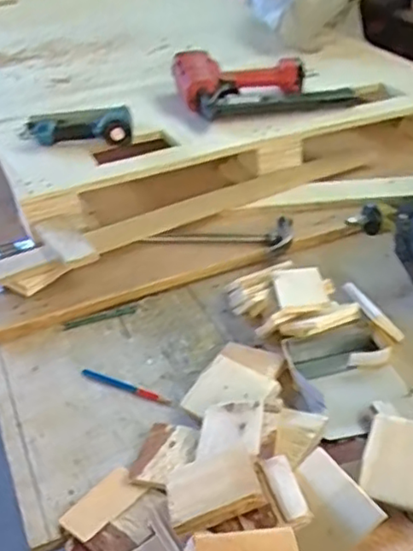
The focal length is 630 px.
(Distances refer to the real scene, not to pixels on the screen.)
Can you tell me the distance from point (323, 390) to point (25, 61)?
1103mm

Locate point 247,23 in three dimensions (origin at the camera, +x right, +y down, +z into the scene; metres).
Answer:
(0.110, -0.651, 1.722)

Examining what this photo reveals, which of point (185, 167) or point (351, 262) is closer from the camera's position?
point (351, 262)

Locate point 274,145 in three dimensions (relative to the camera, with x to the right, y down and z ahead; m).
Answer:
(0.121, -0.227, 1.143)

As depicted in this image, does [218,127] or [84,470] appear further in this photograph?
[218,127]

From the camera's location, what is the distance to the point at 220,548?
0.48 meters

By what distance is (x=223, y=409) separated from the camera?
0.69 meters

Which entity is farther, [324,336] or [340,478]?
[324,336]

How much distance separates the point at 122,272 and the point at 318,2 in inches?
38.83

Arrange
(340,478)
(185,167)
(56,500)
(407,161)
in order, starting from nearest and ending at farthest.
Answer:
(340,478) < (56,500) < (185,167) < (407,161)

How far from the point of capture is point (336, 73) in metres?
1.30

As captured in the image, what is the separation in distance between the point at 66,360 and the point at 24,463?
0.537 feet

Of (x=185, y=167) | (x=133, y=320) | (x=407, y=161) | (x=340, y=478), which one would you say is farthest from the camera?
(x=407, y=161)

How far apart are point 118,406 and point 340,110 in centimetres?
71.7

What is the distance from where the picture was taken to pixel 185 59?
1296mm

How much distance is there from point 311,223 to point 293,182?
11.2 cm

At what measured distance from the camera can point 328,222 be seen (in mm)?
1044

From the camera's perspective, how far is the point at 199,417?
69.7 centimetres

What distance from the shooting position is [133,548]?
1.898 feet

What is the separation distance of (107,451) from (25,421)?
0.12 m

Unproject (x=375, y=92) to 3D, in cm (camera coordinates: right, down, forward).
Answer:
(32.2, -34.4, 122.8)

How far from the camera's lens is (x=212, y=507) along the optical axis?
1.784ft

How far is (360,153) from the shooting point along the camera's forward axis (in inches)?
47.99
